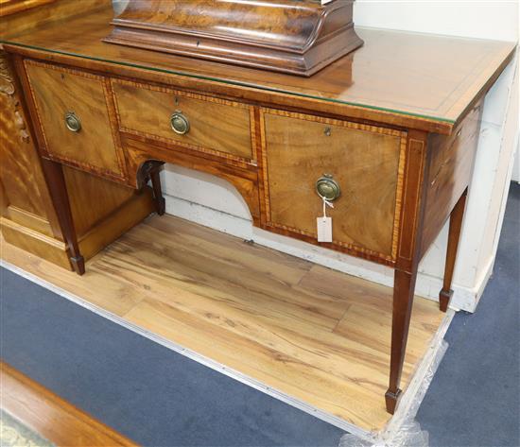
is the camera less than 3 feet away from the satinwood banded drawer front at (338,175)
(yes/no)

No.

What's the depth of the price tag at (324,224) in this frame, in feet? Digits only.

8.4

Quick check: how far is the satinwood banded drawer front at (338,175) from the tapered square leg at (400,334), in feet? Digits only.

1.8

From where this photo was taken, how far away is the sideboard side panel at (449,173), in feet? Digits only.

8.4

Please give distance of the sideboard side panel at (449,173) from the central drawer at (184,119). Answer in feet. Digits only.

2.5

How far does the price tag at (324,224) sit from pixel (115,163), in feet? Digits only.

2.5

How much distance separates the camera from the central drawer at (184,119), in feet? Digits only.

8.6

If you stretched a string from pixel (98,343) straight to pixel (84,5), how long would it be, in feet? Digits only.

3.9

